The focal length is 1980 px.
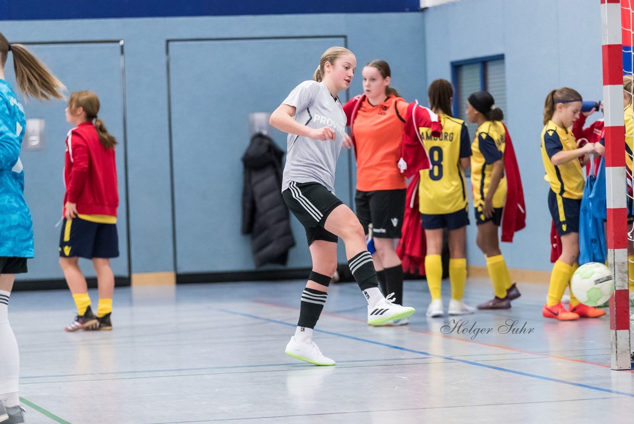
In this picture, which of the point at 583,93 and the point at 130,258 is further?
the point at 130,258

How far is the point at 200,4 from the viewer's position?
83.5 ft

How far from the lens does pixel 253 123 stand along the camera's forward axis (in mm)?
24996

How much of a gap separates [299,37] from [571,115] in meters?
10.6

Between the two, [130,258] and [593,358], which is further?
[130,258]

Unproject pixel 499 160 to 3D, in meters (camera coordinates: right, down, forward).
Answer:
(1.50, -0.42, 16.24)

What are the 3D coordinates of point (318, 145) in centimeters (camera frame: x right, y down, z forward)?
(1, -37, 1092)

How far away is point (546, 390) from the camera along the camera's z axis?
905cm

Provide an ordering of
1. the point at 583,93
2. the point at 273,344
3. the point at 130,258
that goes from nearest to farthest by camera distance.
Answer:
1. the point at 273,344
2. the point at 583,93
3. the point at 130,258

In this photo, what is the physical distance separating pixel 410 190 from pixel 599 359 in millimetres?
5969

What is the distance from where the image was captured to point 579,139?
15804mm

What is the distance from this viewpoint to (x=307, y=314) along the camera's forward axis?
36.3ft

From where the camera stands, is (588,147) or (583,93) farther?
(583,93)

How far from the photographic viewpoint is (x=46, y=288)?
968 inches

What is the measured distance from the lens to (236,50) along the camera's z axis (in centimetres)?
2499

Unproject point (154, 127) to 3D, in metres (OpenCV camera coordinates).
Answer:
(-2.03, -1.06, 24.82)

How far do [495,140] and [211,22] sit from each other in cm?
923

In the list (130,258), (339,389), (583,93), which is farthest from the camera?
(130,258)

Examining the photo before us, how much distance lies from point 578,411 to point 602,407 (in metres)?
0.18

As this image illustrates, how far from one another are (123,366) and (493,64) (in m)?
12.9

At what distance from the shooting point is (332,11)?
26.0 m

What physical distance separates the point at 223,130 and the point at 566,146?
34.8ft

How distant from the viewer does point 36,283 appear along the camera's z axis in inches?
965
